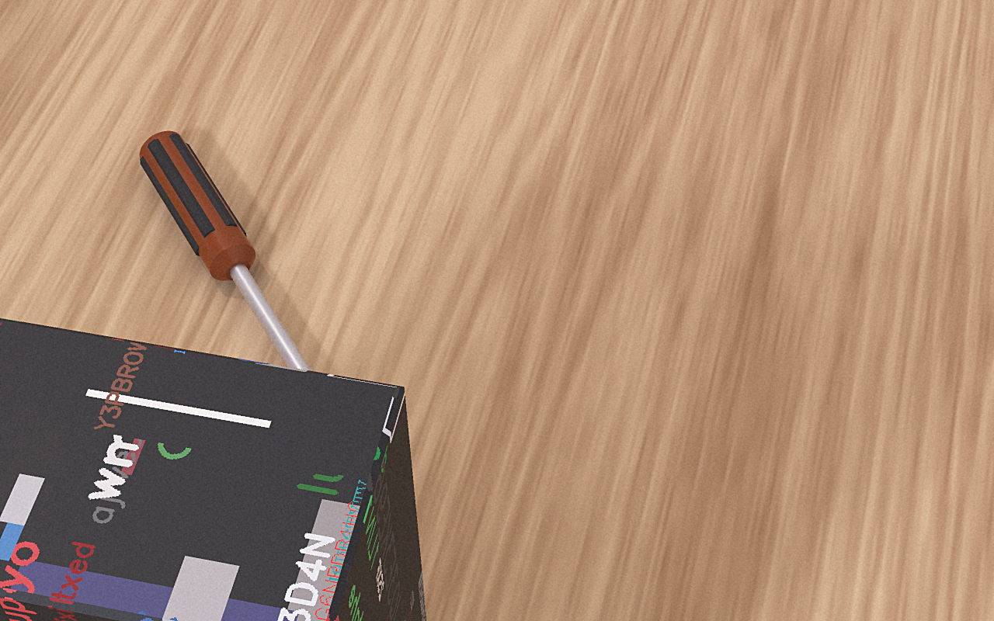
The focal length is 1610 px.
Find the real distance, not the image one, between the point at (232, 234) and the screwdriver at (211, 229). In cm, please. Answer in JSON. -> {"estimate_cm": 0.5}
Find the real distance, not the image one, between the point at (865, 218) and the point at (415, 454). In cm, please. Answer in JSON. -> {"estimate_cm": 13.7}
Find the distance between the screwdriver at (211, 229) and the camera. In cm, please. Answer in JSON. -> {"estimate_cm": 40.8}
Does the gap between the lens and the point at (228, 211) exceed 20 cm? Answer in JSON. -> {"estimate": true}
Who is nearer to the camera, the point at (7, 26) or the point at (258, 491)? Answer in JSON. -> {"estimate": "point at (258, 491)"}
